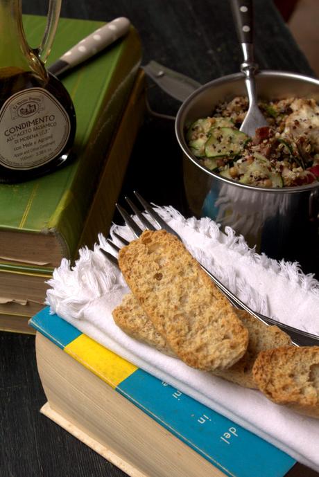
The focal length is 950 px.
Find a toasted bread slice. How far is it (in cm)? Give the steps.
Position in the image: (234, 372)
Opposite edges: (114, 318), (290, 343)
Apparent size = √((290 − 114)² + (343 − 318)²) = 178 px
Actual size ≈ 10.3 cm
Distance = focal length × actual size ÷ apparent size = 950 × 10.3 ÷ 178 = 55.0 cm
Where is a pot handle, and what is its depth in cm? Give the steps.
Position in the image: (171, 81)
Opposite edges: (143, 66), (193, 92)
Apparent size = √((193 − 143)² + (92 − 66)²) = 56 px
Actual size ≈ 4.7 cm
Distance = focal length × actual size ÷ apparent size = 950 × 4.7 ÷ 56 = 79.7 cm
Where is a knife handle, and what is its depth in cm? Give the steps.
Position in the image: (96, 41)
Opposite edges: (65, 61), (129, 20)
Apparent size = √((129 − 65)² + (61 − 20)²) = 76 px
Actual size ≈ 5.9 cm
Distance = focal length × actual size ÷ apparent size = 950 × 5.9 ÷ 76 = 73.8 cm
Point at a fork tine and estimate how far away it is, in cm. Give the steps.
Position in the image: (156, 216)
Opposite edges: (133, 191), (181, 241)
Apparent size = √((181 − 133)² + (241 − 191)²) = 69 px
Actual size ≈ 4.5 cm
Distance = focal length × actual size ÷ apparent size = 950 × 4.5 ÷ 69 = 62.0 cm
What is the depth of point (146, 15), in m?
0.913
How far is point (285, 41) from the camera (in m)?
0.883
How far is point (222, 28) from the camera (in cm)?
89.8
